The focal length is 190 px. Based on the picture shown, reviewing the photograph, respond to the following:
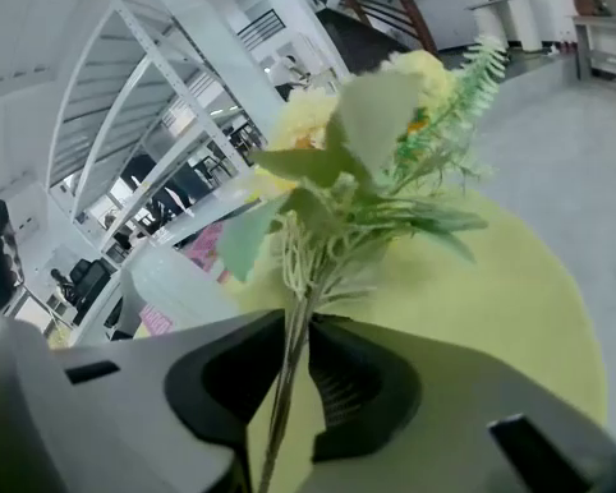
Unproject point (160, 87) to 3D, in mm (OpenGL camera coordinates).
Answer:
(-911, 945, -740)

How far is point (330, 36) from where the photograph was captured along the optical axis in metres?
1.786

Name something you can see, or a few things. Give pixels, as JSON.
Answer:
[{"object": "blooms", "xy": [306, 119]}]

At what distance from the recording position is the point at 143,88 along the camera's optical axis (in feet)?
2.005

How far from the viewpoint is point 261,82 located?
35.26 inches

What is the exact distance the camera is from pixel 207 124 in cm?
68.8

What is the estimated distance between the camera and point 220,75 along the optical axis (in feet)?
2.731

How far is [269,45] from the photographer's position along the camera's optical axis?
398.0cm

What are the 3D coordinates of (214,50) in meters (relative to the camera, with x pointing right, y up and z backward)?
(-0.561, 1.159, -0.717)

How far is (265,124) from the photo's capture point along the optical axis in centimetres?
107.1

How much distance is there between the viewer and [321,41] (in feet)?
6.320
